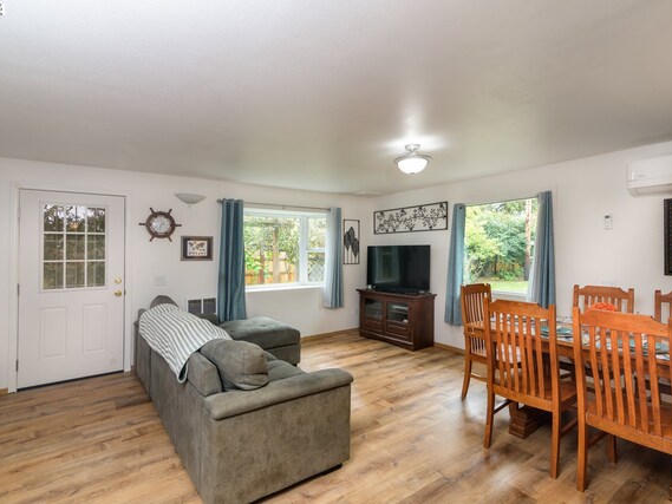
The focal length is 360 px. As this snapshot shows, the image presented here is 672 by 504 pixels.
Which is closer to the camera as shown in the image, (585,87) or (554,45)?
(554,45)

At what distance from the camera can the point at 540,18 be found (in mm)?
1447

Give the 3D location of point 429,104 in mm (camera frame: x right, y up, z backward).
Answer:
(583, 925, -2273)

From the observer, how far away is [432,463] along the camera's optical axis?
239cm

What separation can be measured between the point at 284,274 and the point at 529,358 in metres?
3.77

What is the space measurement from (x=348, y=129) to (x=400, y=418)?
237cm

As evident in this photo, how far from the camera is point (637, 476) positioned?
7.45ft

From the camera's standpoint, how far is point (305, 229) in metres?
5.66

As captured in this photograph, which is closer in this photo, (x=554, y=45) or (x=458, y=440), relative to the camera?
(x=554, y=45)

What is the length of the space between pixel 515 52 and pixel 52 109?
2.73 meters

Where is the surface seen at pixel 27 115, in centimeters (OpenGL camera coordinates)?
(-207, 92, -238)

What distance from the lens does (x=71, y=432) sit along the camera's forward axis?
2737 mm

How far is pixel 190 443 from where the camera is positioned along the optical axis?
6.89 feet

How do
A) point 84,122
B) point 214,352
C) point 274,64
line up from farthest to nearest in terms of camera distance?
point 84,122 → point 214,352 → point 274,64

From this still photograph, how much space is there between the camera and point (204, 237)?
15.0 feet

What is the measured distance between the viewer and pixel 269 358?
3212 mm

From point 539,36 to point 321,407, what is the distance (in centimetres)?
219

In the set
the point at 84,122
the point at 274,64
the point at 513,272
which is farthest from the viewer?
the point at 513,272

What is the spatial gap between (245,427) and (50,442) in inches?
71.4

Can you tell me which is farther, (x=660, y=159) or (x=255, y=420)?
(x=660, y=159)

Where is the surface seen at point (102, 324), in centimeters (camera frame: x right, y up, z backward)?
(-260, -80, -396)

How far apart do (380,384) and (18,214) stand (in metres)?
4.02

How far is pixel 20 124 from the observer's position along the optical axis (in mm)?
2550
